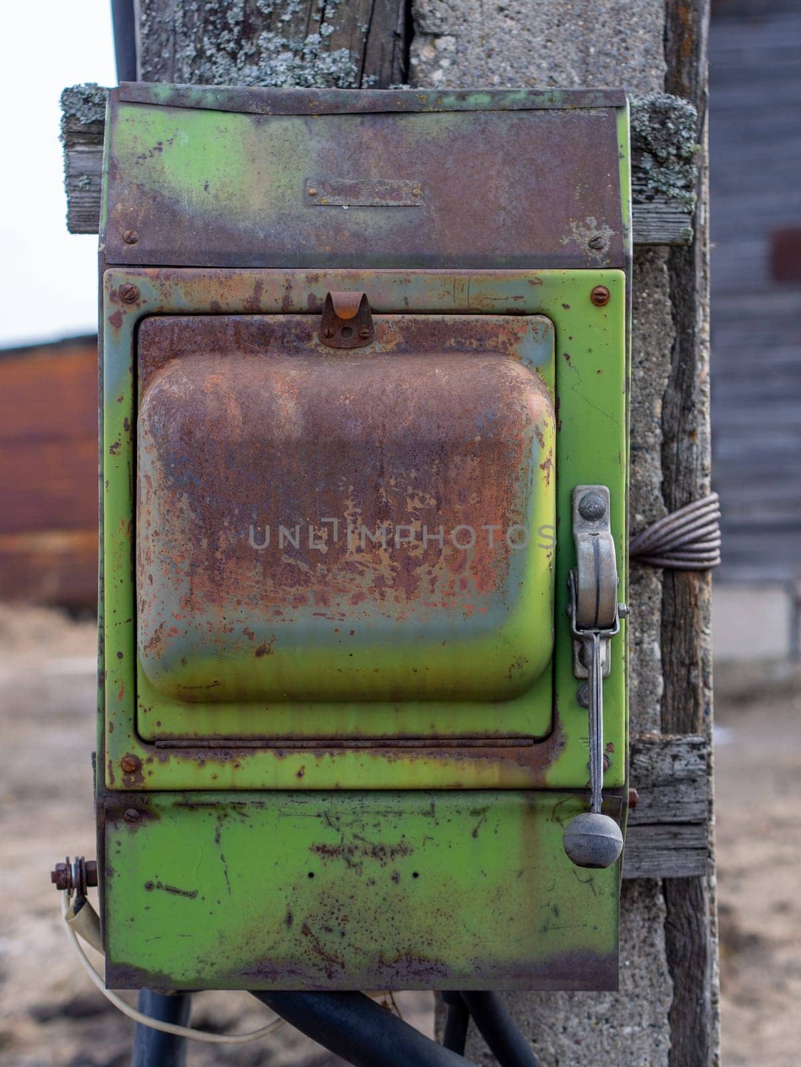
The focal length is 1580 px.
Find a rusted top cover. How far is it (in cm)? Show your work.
Position in the image: (366, 177)
Opposite edges: (109, 177), (626, 181)
Span in pixels = √((626 - 109)² + (181 - 177)²) = 517 px
True span ≈ 36.1 cm
Depth = focal length · true span / span in pixels = 1580 · 36.1 / 517 = 110.3 cm
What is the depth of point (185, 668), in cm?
104.9
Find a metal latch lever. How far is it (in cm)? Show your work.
Position in the image: (592, 661)
Opposite edges: (592, 485), (595, 867)
Span in pixels = √((595 - 592)² + (867 - 485)²) = 382 px
True span ≈ 25.5 cm
Depth = focal length · true span / span in pixels = 1580 · 25.5 / 382 = 105.5 cm
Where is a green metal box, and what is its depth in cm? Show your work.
Position in the image: (354, 533)
Opposite edges: (347, 987), (366, 91)
Span in pixels = √((366 - 347)² + (987 - 91)²) = 896 px
True span ≈ 61.3 cm
Depth = focal length · true span / span in pixels = 1580 · 61.3 / 896 = 108.1 cm
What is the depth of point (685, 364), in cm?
129.3
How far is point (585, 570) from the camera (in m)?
1.053
